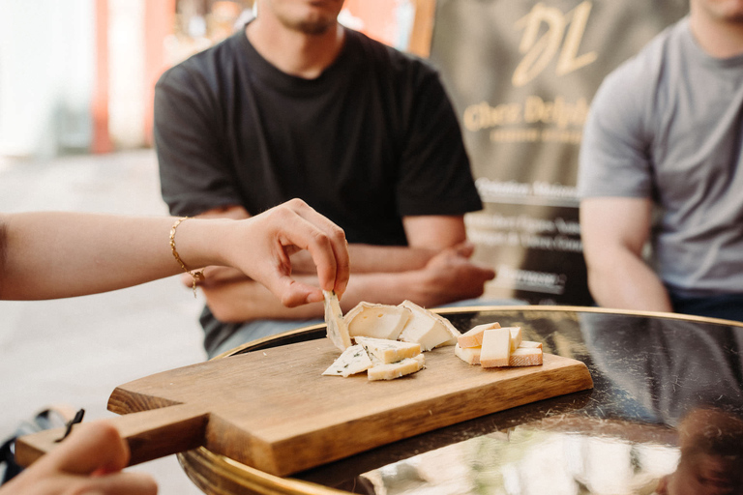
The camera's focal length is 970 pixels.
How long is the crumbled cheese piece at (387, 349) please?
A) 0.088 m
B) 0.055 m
B)
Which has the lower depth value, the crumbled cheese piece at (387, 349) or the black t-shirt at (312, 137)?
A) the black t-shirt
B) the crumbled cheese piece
B)
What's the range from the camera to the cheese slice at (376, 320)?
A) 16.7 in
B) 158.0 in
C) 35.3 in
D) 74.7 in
C)
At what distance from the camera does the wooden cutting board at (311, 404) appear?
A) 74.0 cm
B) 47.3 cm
A)
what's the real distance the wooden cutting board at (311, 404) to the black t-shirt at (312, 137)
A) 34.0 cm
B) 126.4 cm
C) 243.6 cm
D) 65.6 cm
D)
